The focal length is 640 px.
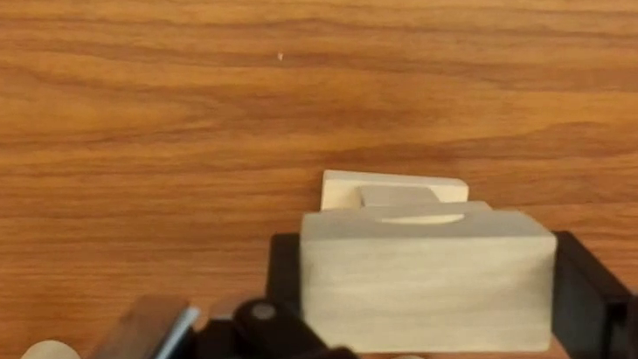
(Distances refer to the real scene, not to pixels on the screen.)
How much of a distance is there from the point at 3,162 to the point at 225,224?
0.101 metres

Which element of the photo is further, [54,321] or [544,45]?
[54,321]

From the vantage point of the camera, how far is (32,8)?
26.8 cm

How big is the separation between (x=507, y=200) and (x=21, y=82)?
217mm

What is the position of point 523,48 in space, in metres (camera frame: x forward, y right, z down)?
(0.269, 0.085, -0.054)

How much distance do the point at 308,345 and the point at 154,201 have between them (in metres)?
0.193

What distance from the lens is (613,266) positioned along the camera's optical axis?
290 mm

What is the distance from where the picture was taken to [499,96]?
0.274m

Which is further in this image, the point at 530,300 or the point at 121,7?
the point at 121,7

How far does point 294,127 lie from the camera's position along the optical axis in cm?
27.8

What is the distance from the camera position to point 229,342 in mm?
118

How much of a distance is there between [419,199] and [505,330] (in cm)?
10.3

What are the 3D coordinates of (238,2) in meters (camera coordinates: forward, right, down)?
(0.266, -0.033, -0.073)

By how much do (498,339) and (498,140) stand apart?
14.1 cm

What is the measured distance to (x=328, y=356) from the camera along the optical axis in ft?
0.325

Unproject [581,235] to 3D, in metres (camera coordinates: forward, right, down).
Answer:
(0.287, 0.118, 0.025)

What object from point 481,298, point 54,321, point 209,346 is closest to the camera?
point 209,346

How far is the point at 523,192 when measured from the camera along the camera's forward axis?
0.929 ft

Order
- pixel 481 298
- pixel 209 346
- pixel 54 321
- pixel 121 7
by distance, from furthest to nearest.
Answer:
pixel 54 321 → pixel 121 7 → pixel 481 298 → pixel 209 346

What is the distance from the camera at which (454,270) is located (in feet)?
0.496

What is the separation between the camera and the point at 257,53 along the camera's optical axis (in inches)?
10.67

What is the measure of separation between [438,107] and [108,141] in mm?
144

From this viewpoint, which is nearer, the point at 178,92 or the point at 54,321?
the point at 178,92
